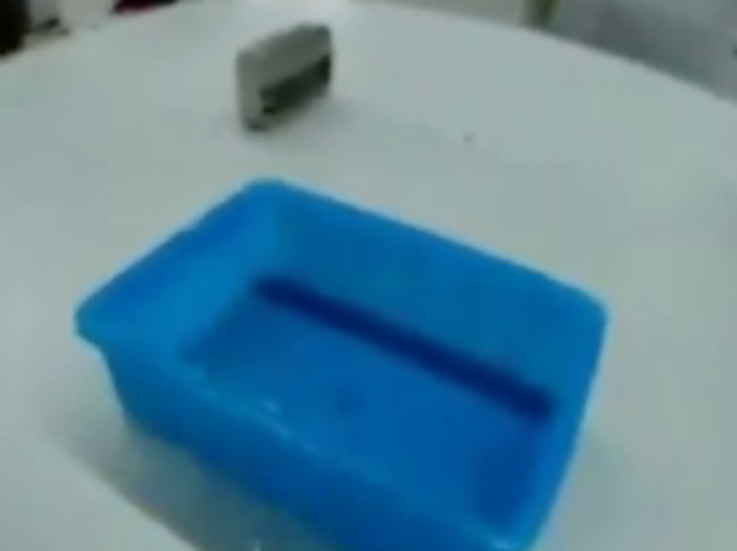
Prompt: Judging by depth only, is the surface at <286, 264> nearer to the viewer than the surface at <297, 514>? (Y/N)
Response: N

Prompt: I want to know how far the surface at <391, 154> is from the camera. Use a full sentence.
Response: The surface at <391, 154> has a depth from the camera of 43.0 cm.

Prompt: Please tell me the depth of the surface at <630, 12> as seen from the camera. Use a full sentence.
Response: Relative to the camera, the surface at <630, 12> sits at a depth of 125.5 cm.

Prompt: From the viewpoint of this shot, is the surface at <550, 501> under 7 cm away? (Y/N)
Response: N

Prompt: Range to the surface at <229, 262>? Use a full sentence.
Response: From where the picture was taken, the surface at <229, 262> is about 25.6 cm away.

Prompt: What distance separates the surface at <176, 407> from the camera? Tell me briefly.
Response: The camera depth at the surface at <176, 407> is 17.9 cm.

